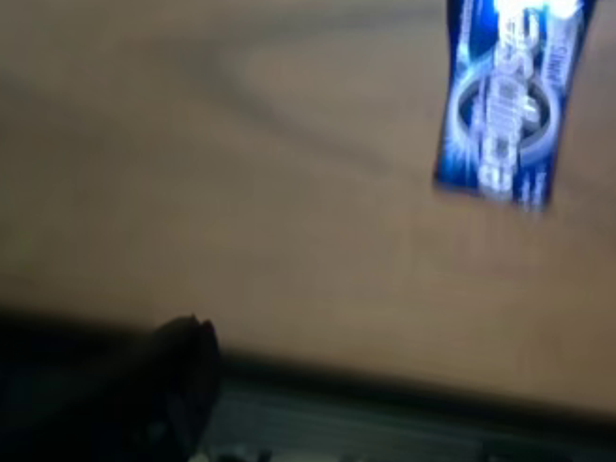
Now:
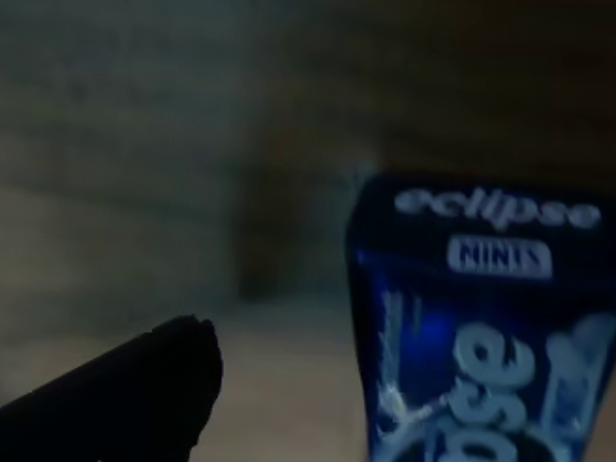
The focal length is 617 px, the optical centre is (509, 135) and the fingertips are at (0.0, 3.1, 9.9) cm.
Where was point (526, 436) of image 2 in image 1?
[532, 81]
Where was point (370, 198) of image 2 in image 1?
out of view
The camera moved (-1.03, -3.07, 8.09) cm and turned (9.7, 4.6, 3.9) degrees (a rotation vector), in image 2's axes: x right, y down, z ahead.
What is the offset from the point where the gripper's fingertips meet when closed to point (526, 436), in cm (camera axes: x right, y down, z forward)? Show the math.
Match in image 1: (532, 81)
Lens distortion: small
Corrected for the turn = (532, 81) rotated by (-9.7, -4.6, -3.9) degrees = (482, 186)
Disparity in y = 186 - 436 = -250 px
Pixels from centre = 186 - 135 = 51 px
Depth = (focal length * move down - pixels from centre * move ahead) / disparity = (617 * (-3.07) - 51 * 8.09) / (-250) = (-1894.19 - 412.59) / (-250) = -2306.78 / (-250) = 9.2 cm
Right of the camera = (x - centre x) * depth / focal length = (526 - 509) * 9.2 / 617 = 0.3 cm
Down from the camera = (y - centre y) * depth / focal length = (436 - 135) * 9.2 / 617 = 4.5 cm
Offset = (right, down, depth) - fingertips = (0.3, 4.5, 9.2) - (0.0, 3.1, 9.9) = (0.3, 1.4, -0.7) cm
Is that point where the fingertips would close? yes
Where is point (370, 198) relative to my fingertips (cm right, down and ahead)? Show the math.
Match in image 1: out of view, so can't triangulate
Depth ≈ 8.2 cm
Right of the camera = (x - centre x) * depth / focal length = (370 - 509) * 8.2 / 617 = -1.8 cm
Down from the camera = (y - centre y) * depth / focal length = (198 - 135) * 8.2 / 617 = 0.8 cm
Offset = (right, down, depth) - fingertips = (-1.8, 0.8, 8.2) - (0.0, 3.1, 9.9) = (-1.8, -2.3, -1.7) cm
Is that point where the fingertips would close? no
